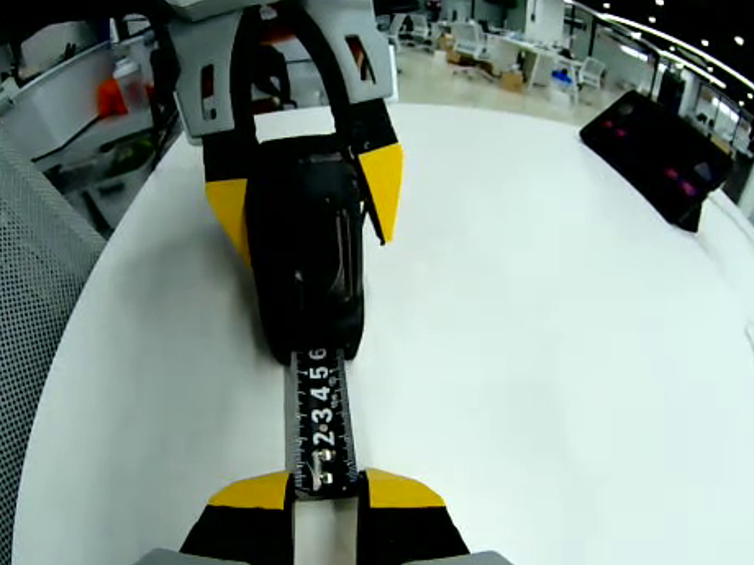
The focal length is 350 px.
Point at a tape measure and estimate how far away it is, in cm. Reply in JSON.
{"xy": [320, 428], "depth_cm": 12.9}
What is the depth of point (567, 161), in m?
0.294
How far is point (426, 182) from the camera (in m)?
0.256
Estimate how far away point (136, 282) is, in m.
0.201
